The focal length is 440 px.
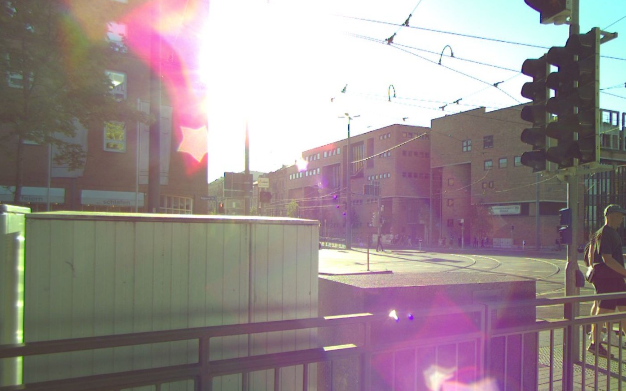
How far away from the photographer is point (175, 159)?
91.5 feet

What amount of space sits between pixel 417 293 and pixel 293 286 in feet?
11.7

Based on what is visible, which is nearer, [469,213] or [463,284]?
[463,284]

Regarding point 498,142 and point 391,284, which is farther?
point 498,142

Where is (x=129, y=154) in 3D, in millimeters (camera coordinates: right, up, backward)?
(-10557, 2243, -26911)

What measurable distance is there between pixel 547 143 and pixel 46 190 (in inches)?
1020

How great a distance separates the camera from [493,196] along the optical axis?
215ft

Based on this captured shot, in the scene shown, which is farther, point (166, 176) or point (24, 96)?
point (166, 176)

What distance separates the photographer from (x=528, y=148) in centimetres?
521

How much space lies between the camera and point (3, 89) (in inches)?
495

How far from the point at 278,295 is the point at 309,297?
87 centimetres

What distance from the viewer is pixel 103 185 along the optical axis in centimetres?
2625

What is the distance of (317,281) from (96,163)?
1799 centimetres

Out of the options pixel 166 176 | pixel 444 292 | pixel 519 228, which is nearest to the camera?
pixel 444 292

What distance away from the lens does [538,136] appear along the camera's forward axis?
5181 mm

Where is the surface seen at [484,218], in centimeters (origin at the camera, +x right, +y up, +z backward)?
(2408, -301, -5992)

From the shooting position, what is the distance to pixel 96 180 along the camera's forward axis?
26154 millimetres

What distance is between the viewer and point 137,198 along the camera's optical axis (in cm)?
2652

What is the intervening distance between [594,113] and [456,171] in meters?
71.0

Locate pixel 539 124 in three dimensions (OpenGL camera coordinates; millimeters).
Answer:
(2698, 818, -5111)

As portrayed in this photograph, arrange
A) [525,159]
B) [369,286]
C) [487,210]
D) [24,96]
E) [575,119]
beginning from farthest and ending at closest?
[487,210], [24,96], [369,286], [525,159], [575,119]

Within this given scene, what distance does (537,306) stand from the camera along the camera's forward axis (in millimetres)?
8957

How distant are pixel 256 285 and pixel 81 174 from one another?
17.7 metres
